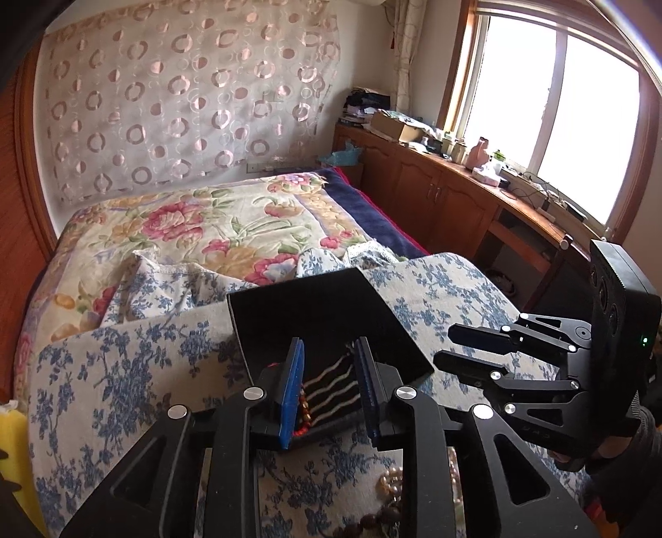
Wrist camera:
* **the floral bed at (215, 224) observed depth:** 0.877 m.
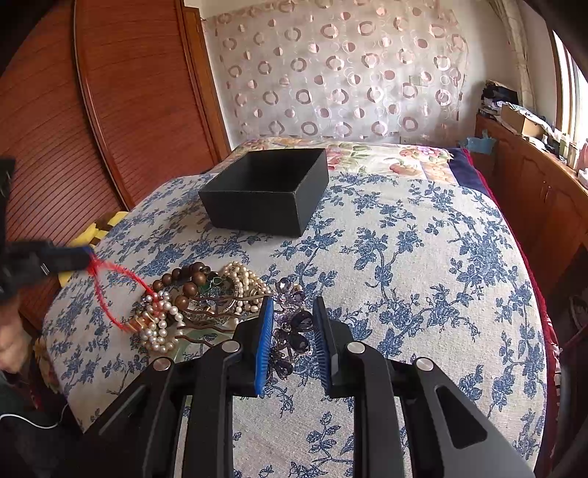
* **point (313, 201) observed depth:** 0.264 m.
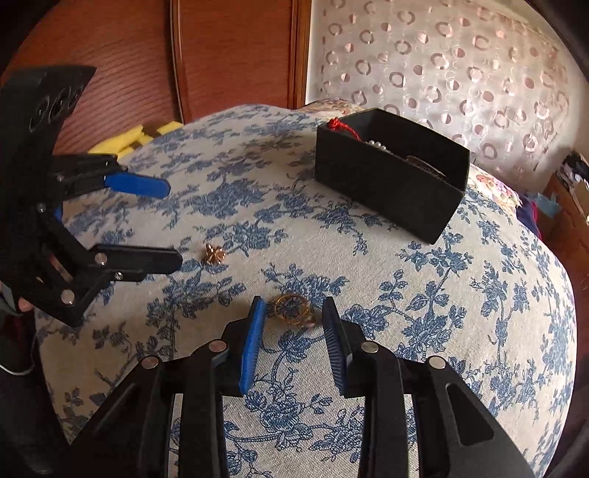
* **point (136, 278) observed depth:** 0.100 m.
